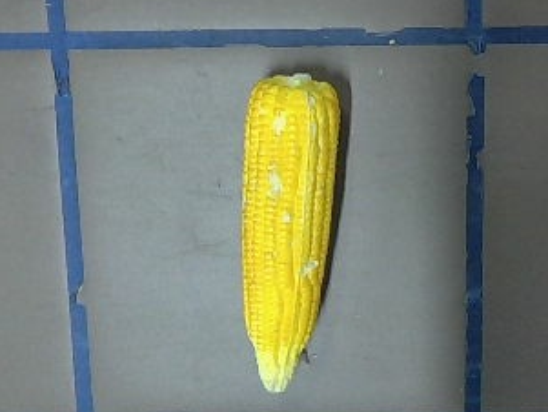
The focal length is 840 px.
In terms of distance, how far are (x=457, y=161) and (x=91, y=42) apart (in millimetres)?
223

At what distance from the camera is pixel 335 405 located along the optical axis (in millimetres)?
537

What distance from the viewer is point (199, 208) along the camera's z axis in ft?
1.688

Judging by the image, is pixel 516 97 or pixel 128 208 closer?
pixel 516 97

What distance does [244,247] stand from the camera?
0.487 m

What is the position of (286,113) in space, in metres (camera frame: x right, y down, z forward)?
(0.007, -0.050, 0.455)

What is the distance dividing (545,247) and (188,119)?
224 mm

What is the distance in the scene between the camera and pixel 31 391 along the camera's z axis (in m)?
0.560

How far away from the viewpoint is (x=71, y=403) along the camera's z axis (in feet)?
1.834

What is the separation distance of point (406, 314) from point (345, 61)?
159mm

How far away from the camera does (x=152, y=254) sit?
52.6cm

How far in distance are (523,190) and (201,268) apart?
199 mm

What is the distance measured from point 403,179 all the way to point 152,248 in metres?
0.157

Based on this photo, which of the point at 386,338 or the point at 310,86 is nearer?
the point at 310,86

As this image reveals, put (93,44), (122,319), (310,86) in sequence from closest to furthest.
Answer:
(310,86)
(93,44)
(122,319)

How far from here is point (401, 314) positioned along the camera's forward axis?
516mm

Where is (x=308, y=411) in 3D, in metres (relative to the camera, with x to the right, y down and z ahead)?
(0.022, 0.127, 0.541)

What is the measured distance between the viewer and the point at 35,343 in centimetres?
55.1

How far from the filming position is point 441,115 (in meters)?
0.480

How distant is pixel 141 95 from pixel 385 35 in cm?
14.6

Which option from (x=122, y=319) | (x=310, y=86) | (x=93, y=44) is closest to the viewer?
(x=310, y=86)

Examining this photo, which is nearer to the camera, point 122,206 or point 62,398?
point 122,206

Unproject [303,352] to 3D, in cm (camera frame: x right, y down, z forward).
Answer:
(1.9, 8.9, 53.0)
